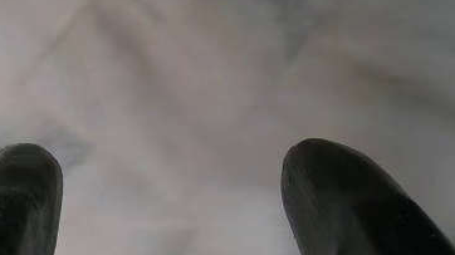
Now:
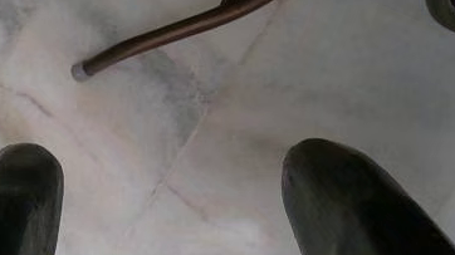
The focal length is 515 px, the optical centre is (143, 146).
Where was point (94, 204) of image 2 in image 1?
[197, 111]
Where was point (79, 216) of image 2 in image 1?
[181, 121]
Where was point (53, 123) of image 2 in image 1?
[163, 30]
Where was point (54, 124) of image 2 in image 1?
[164, 32]
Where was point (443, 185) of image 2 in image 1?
out of view
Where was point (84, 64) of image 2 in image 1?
out of view
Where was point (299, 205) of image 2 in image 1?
on the gripper
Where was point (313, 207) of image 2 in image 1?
on the gripper
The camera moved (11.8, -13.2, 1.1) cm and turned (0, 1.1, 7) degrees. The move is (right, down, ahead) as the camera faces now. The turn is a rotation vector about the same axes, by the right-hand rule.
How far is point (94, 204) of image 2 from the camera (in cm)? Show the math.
In image 1: (197, 111)
Lens distortion: small
With the camera's turn undone = (197, 111) rotated by (0, -1.1, -7) degrees = (182, 105)
Parallax in y = 105 − 204 = -99 px
Pixels from centre = 105 − 146 = -41 px
Depth = (focal length × move down − pixels from centre × move ahead) / parallax = (515 × (-13.2) − (-41) × 1.1) / (-99) = (-6798 − (-45.1)) / (-99) = -6752.9 / (-99) = 68.2 cm
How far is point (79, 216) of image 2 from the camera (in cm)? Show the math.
In image 1: (181, 121)
Lens distortion: small
With the camera's turn undone = (181, 121) rotated by (0, -1.1, -7) degrees = (168, 117)
Parallax in y = 117 − 216 = -99 px
Pixels from centre = 117 − 146 = -29 px
Depth = (focal length × move down − pixels from centre × move ahead) / parallax = (515 × (-13.2) − (-29) × 1.1) / (-99) = (-6798 − (-31.9)) / (-99) = -6766.1 / (-99) = 68.3 cm
